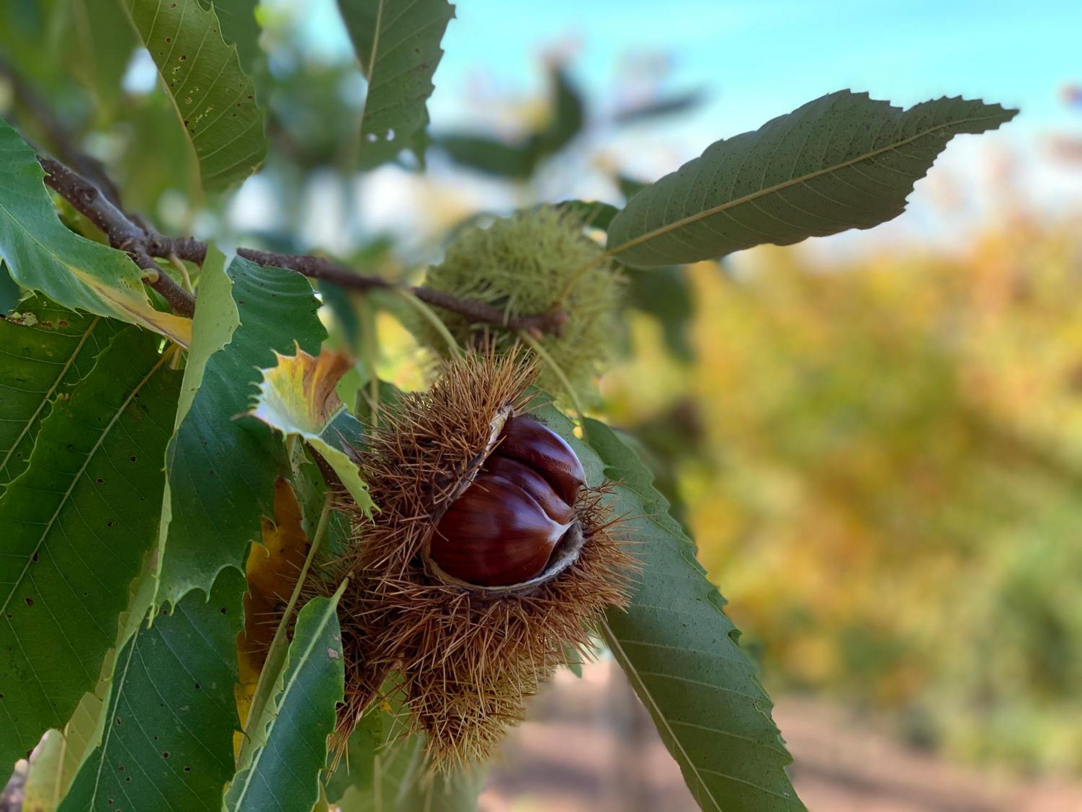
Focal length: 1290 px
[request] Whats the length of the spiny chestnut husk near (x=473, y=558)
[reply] approx. 8.4 cm
